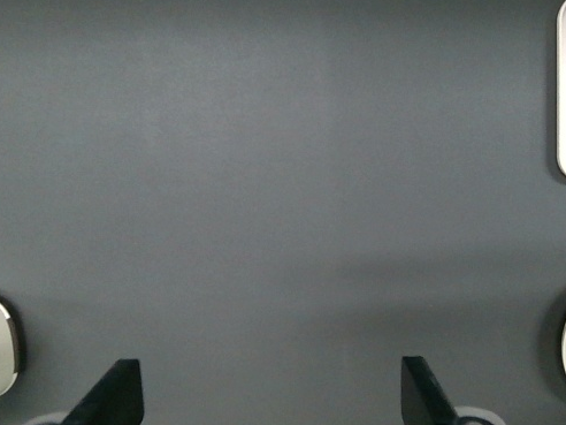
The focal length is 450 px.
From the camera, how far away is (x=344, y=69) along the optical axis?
51.2cm

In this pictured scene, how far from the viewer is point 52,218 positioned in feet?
1.783

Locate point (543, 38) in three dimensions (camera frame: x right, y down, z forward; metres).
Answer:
(0.301, -0.201, 0.501)

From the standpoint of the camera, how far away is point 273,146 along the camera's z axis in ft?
1.724

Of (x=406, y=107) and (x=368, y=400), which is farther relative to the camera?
(x=368, y=400)

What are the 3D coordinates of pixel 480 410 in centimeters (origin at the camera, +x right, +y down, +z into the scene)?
(25.4, 25.4, 55.6)

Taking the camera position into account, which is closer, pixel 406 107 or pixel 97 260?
pixel 406 107

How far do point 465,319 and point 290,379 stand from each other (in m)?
0.231

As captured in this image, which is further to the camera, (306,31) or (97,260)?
(97,260)

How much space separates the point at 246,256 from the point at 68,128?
25.7cm

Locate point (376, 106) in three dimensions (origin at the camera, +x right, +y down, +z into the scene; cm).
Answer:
(11.0, -12.3, 51.6)

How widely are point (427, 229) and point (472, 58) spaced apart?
0.206m

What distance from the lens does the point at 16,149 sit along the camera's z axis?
0.535 meters

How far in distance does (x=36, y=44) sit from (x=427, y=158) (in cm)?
47.1

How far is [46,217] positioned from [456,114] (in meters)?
0.501

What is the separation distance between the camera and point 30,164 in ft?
1.760

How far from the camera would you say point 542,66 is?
1.655 feet

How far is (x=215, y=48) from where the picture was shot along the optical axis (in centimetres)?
51.5

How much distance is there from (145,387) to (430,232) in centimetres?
40.5

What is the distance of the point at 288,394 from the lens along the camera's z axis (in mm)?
561

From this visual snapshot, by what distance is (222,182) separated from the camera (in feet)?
1.746
